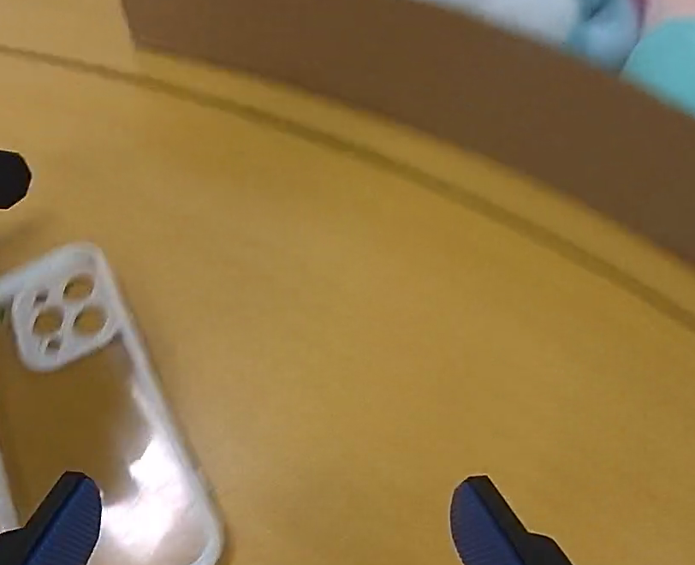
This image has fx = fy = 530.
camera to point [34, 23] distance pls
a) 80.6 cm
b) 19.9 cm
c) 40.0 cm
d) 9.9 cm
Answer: c) 40.0 cm
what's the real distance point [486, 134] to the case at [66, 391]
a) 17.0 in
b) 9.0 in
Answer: b) 9.0 in
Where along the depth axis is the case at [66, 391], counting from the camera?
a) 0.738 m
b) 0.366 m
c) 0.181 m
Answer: c) 0.181 m
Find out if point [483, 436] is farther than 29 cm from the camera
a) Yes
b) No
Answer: b) No
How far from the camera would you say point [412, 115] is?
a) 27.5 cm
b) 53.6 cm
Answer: a) 27.5 cm
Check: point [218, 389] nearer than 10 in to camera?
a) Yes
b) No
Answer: a) Yes
